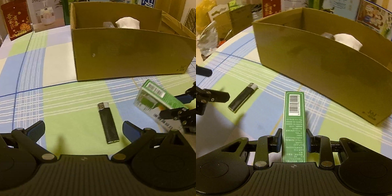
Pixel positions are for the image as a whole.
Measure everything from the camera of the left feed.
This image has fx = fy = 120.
Q: Is the spot at pixel (x=49, y=32) out past 600 millimetres from the camera? Yes or no?
A: No
Q: i need the depth for the green carton seen at (x=157, y=98)
(Unit: millimeters) Number only.
A: 197
Q: Can you tell how far the tabletop seen at (x=61, y=103) is from the camera in millimeters? Number only.
A: 246
Q: Please tell me the depth of the spot at pixel (x=34, y=24) as seen from the camera. (Unit: millimeters) Number only.
A: 381
Q: How far away from the viewer does the spot at pixel (x=89, y=128) sit in millimeters? Number only.
A: 220
Q: What's the z-distance of the spot at pixel (x=80, y=40) from the camera in millimeters? Number only.
A: 190
Q: Work out how far the tabletop seen at (x=61, y=103) is from the green carton seen at (x=157, y=98). (Unit: millimeters) Number only.
A: 189
Q: which is deeper the spot at pixel (x=140, y=93) or the spot at pixel (x=50, y=25)
A: spot at pixel (x=50, y=25)
